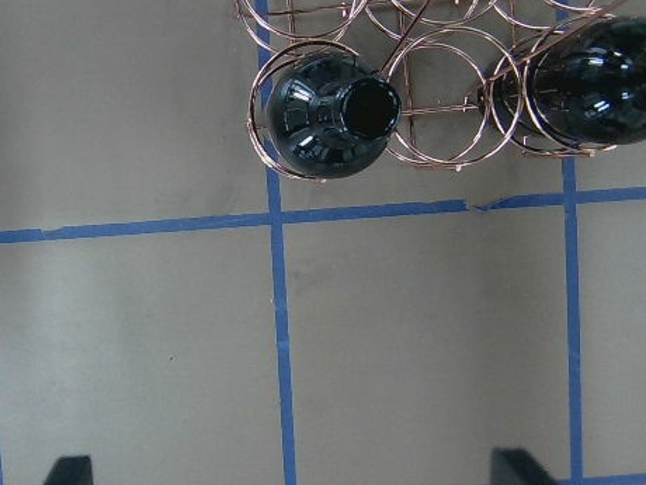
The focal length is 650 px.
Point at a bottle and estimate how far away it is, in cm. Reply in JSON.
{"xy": [334, 110], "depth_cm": 27.3}
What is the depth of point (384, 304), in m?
0.525
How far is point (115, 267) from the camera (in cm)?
52.3
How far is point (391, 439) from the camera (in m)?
0.533
